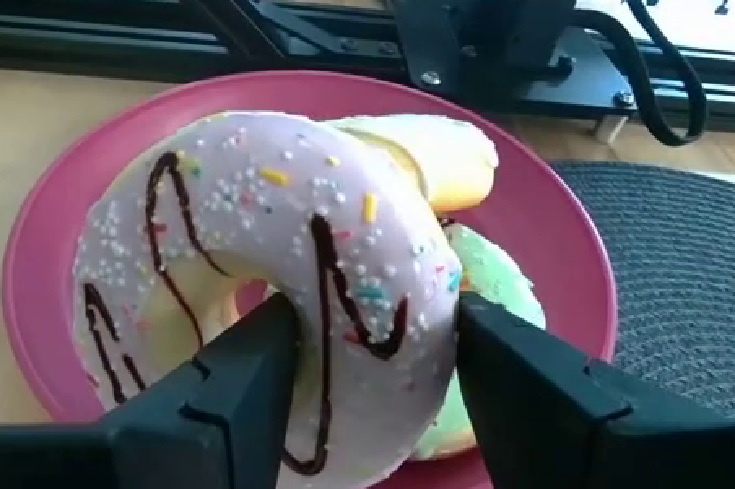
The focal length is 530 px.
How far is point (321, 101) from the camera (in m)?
0.245
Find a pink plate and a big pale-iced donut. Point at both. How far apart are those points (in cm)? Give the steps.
Pink plate: at (532, 218), depth ~ 21.2 cm
Big pale-iced donut: at (260, 199), depth ~ 9.4 cm
Gap across the image ~ 9.4 cm
Depth gap = 21.2 - 9.4 = 11.8 cm
Distance = sqrt(gap across the image**2 + depth gap**2) = sqrt(9.4**2 + 11.8**2) = 15.1 cm
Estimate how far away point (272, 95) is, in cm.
24.1
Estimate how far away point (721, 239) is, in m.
0.240
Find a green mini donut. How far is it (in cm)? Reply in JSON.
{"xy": [495, 278], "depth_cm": 16.3}
